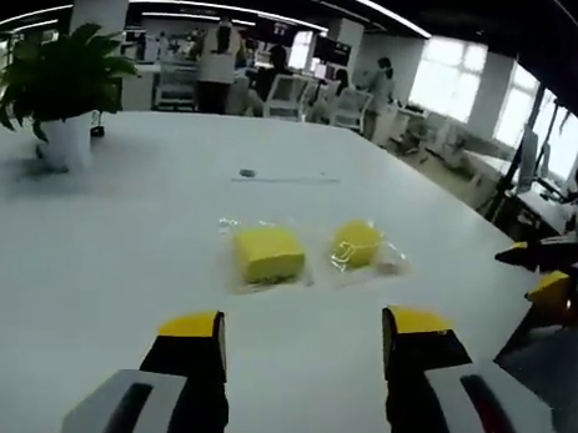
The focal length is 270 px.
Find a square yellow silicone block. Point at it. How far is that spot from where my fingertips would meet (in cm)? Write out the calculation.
Where the fingertips would meet: at (299, 292), depth ~ 12.4 cm
Square yellow silicone block: at (270, 255), depth ~ 33.8 cm
Ahead = object depth - fingertip depth = 33.8 - 12.4 = 21.4 cm
Right of the fingertips ~ -4.2 cm
Down from the fingertips ~ 3.5 cm
Straight-line distance = sqrt(ahead**2 + right**2 + down**2) = sqrt(21.4**2 + (-4.2)**2 + 3.5**2) = 22.1 cm
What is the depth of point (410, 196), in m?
0.748
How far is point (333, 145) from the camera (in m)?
1.039
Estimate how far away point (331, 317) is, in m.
0.314
